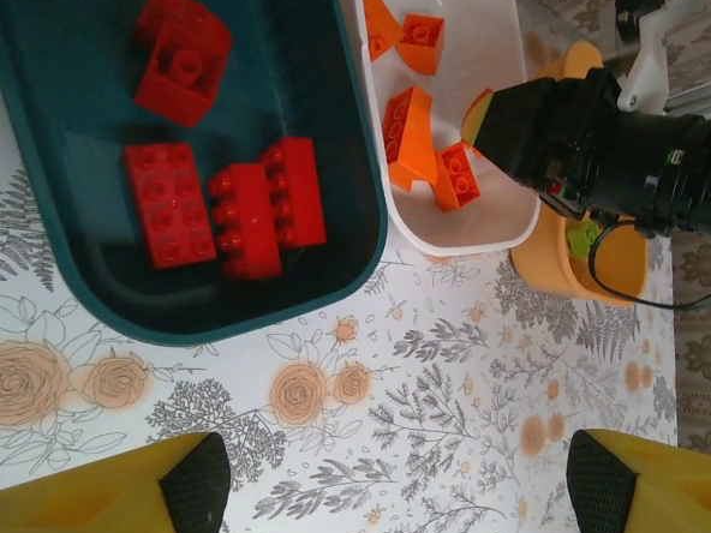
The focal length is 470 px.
Q1. From the wrist cam's point of view, where is the white bin seen at (493, 42) relative to the gripper's aim, horizontally and vertically, in millimetres?
A1. 86 to the right; 82 up

Q2. Check the distance from my fingertips to the teal bin seen at (72, 269). (Unit: millimetres) Digits only.
A2. 154

Q3. how much further forward from the gripper tips to the white bin seen at (493, 42)
(Unit: millimetres) Digits only.
A3. 377

